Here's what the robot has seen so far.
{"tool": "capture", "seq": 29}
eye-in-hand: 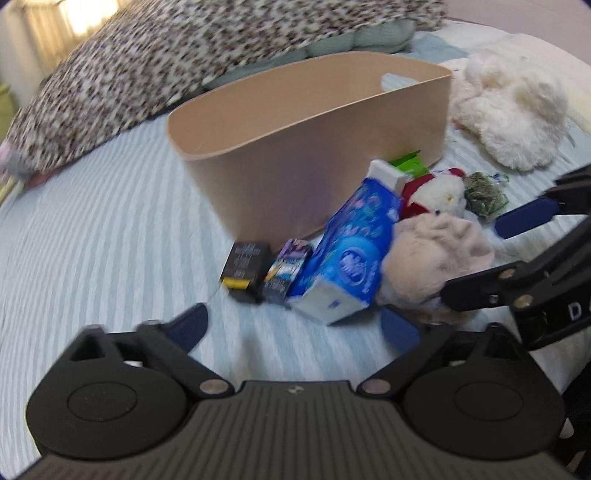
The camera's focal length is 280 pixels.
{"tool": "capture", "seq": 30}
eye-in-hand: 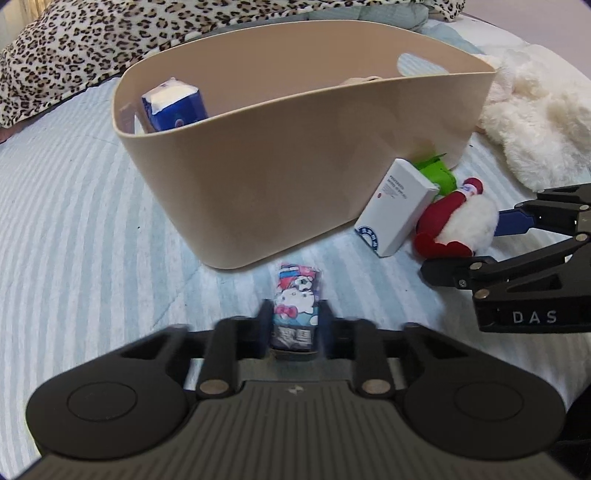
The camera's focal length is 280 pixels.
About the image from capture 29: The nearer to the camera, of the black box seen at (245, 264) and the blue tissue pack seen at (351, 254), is the blue tissue pack.
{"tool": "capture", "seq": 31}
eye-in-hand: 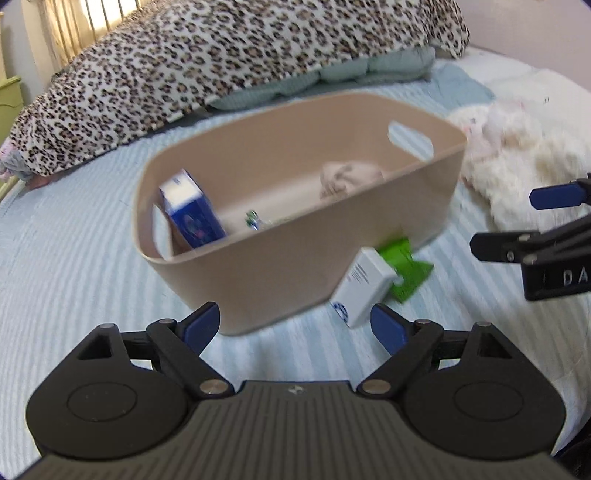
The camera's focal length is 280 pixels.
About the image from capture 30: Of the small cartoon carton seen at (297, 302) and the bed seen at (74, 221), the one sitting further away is the bed.
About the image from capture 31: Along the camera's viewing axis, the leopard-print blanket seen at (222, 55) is 20.2in out.
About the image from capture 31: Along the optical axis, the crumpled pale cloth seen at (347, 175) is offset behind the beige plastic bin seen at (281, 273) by 2.5in.
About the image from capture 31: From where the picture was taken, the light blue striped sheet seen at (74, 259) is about 12.6in away.
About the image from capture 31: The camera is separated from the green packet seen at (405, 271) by 8.3in.
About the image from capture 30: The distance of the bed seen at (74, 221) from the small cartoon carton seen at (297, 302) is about 9.3in.
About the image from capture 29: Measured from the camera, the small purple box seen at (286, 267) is 8.3in away.
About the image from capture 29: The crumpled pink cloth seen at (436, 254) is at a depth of 5.4in.
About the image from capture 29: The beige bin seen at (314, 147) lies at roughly 7.4in from the camera.
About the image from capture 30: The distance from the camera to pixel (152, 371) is 2.4in.
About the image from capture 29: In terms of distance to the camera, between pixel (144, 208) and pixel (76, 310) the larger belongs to pixel (144, 208).
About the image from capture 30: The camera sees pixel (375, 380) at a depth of 2.4in.
